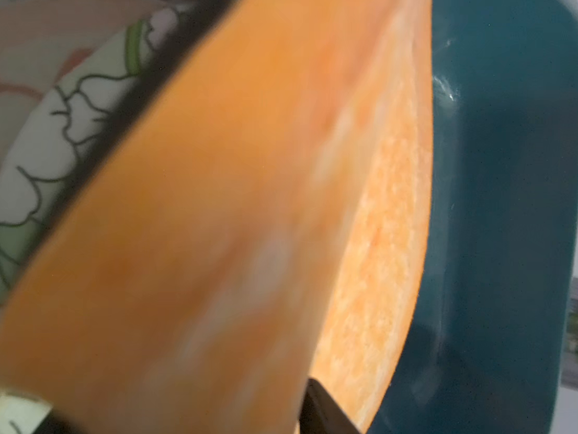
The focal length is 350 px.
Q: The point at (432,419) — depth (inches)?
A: 10.5
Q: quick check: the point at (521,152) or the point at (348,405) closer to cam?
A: point at (348,405)
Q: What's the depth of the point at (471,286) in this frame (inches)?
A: 11.2
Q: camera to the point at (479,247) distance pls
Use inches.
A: 10.9
